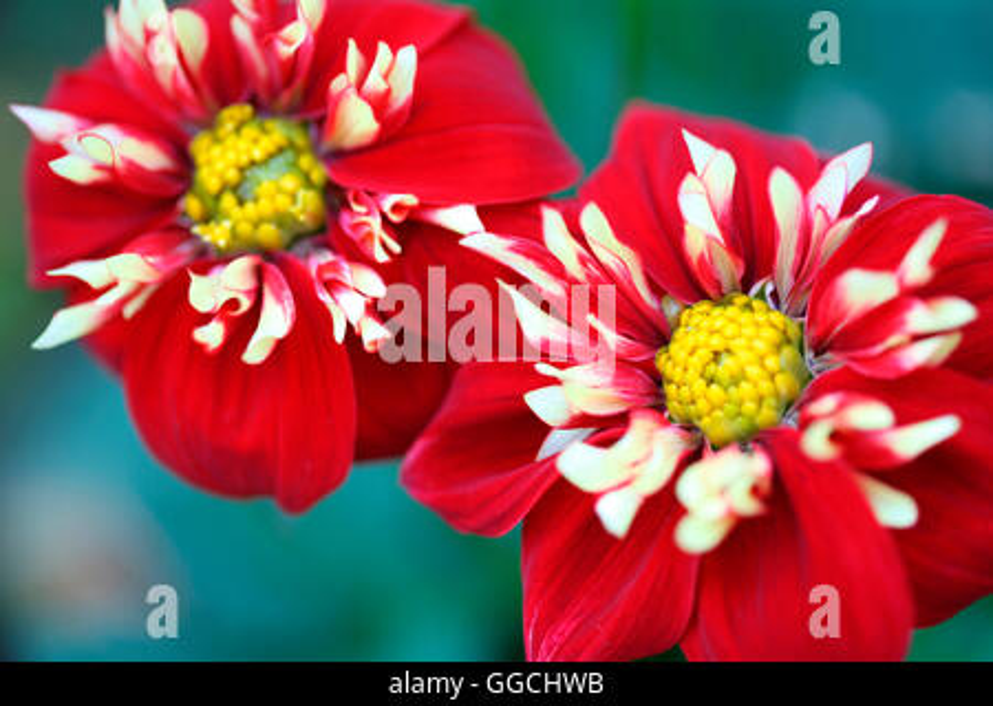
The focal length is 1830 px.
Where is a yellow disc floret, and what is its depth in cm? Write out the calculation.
Position in the image: (733, 367)
Edges: (671, 415), (793, 321)
Size in pixels = √((793 - 671)² + (415 - 321)²) = 154 px
Actual size ≈ 1.9 cm
Distance from the camera = focal length · actual size / size in pixels = 1830 · 1.9 / 154 = 22.6 cm
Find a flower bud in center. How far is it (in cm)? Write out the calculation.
Position in the image: (254, 184)
Edges: (239, 104), (270, 250)
Size in pixels = √((270 - 239)² + (250 - 104)²) = 149 px
Actual size ≈ 2.1 cm
Distance from the camera = focal length · actual size / size in pixels = 1830 · 2.1 / 149 = 25.8 cm
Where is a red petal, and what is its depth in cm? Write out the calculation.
Position in the image: (243, 400)
Edges: (129, 343), (351, 453)
Size in pixels = √((351 - 129)² + (453 - 343)²) = 248 px
Actual size ≈ 3.4 cm
Distance from the camera = focal length · actual size / size in pixels = 1830 · 3.4 / 248 = 25.1 cm
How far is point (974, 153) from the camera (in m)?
0.284
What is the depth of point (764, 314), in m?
0.230
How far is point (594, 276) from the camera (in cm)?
23.1
